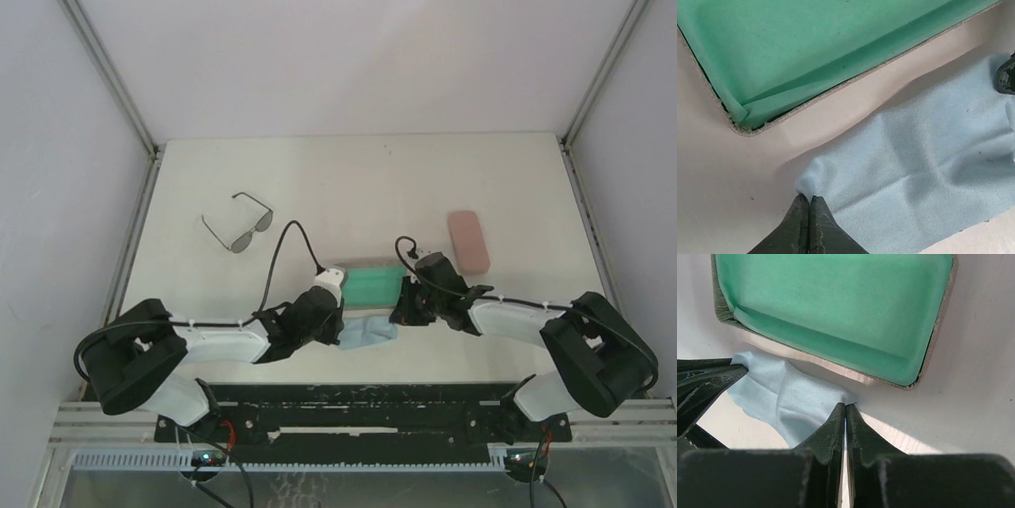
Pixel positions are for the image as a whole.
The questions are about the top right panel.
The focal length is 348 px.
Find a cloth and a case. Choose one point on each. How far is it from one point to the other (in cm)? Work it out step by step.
Cloth: at (921, 174), depth ≈ 16.1 cm
Case: at (833, 25), depth ≈ 14.9 cm
Gap across the image ≈ 7.7 cm
Depth gap = 16.1 - 14.9 = 1.2 cm
Total distance = sqrt(gap across the image^2 + depth gap^2) = sqrt(7.7^2 + 1.2^2) = 7.8 cm
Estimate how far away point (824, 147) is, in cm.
15.5
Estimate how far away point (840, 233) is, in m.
0.101
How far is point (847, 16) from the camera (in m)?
0.150
